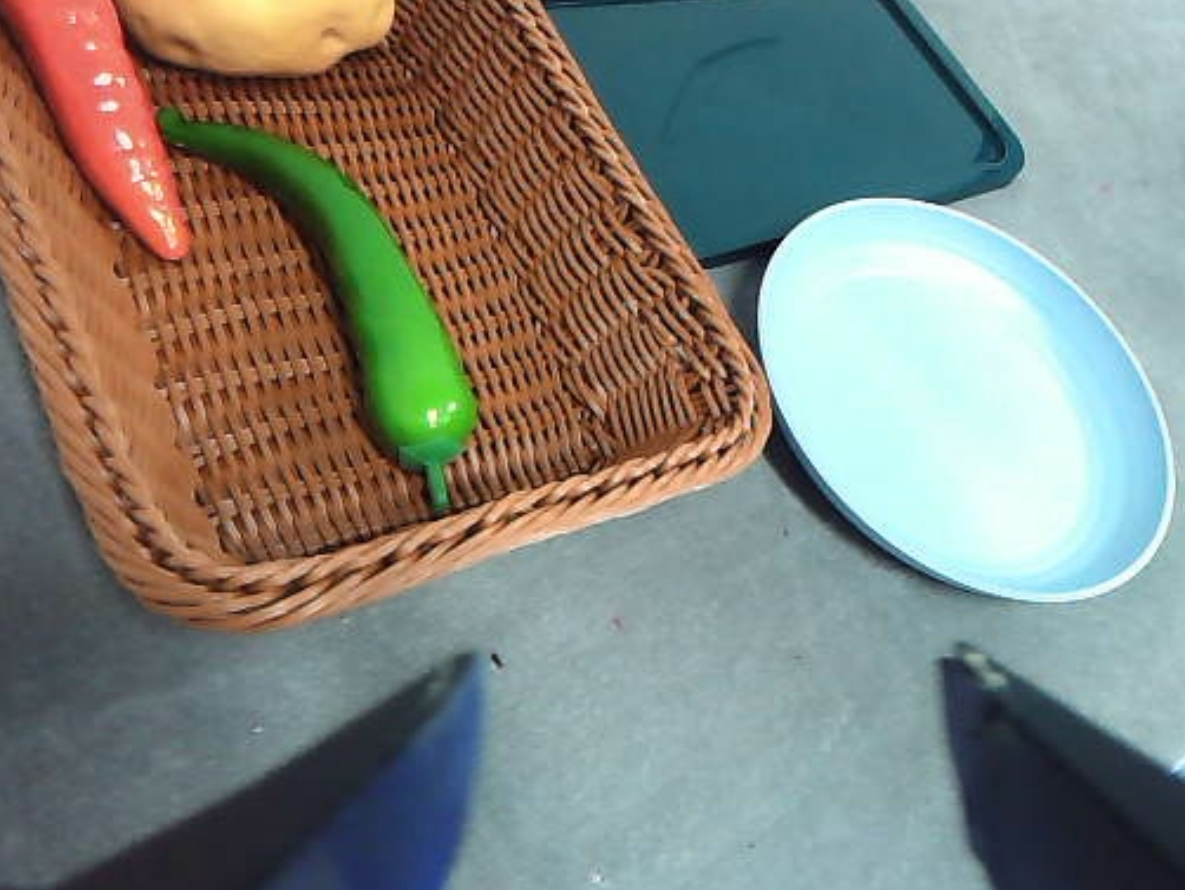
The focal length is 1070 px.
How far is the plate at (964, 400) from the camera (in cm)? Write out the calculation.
Physical span: about 19.5 cm
Edge pixels: (793, 231), (1135, 573)
Span in pixels = sqrt((1135 - 793)^2 + (573 - 231)^2) = 484 px
Depth = focal length * physical span / span in pixels = 1070 * 19.5 / 484 = 43.1 cm
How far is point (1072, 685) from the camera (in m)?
0.414
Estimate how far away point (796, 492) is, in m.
0.409
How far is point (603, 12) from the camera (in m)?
0.502
